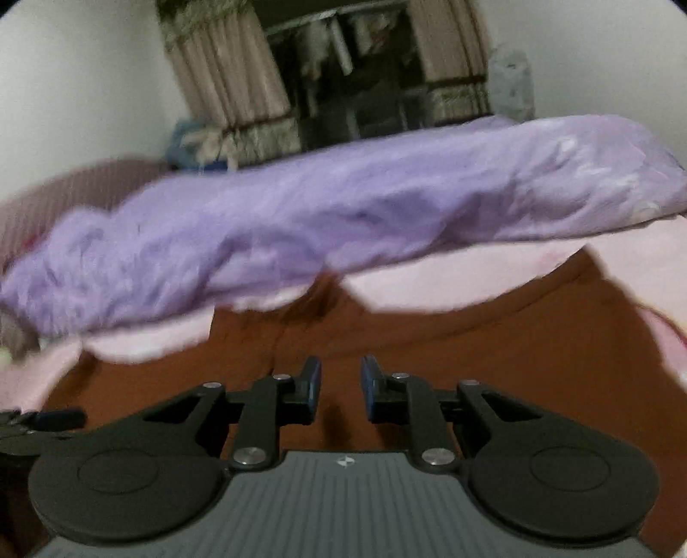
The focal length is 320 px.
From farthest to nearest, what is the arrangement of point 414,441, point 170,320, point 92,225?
point 92,225, point 170,320, point 414,441

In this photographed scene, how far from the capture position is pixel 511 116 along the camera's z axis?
1.879m

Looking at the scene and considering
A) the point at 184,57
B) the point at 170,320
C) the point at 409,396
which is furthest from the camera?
the point at 184,57

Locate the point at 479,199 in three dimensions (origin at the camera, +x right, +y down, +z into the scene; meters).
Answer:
(0.170, -0.119, 0.384)

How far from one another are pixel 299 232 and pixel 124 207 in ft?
3.575

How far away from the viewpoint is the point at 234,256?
50.4 centimetres

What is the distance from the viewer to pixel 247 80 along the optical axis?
1882 mm

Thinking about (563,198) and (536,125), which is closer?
(563,198)

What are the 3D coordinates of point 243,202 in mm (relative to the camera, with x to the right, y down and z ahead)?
(-242, -205, 700)

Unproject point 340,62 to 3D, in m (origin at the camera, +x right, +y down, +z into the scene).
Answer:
(-0.069, -2.049, 2.351)

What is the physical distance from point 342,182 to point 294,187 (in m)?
0.132

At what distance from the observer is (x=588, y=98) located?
113.4cm

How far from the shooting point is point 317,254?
45.7 cm

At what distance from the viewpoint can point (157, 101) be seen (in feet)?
6.408

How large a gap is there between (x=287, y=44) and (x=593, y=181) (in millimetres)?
2962

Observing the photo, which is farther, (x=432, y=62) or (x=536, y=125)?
(x=432, y=62)

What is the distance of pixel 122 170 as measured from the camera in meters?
1.453

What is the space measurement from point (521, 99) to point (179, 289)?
2.402m

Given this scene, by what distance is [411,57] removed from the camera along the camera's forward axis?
2436mm

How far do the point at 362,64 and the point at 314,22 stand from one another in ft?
2.039

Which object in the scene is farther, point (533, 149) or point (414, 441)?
point (533, 149)

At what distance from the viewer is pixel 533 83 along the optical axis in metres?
1.621

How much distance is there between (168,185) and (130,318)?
116.2 centimetres
